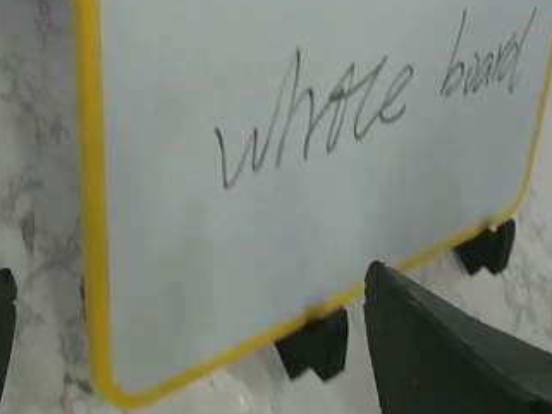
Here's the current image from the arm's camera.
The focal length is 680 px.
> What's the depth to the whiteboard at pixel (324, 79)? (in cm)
24.7 cm
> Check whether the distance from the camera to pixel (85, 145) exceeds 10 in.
no
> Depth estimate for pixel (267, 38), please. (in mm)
220 mm
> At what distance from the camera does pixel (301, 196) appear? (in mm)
257 mm
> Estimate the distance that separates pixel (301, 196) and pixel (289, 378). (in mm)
94 mm
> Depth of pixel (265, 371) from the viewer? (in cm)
29.7 cm
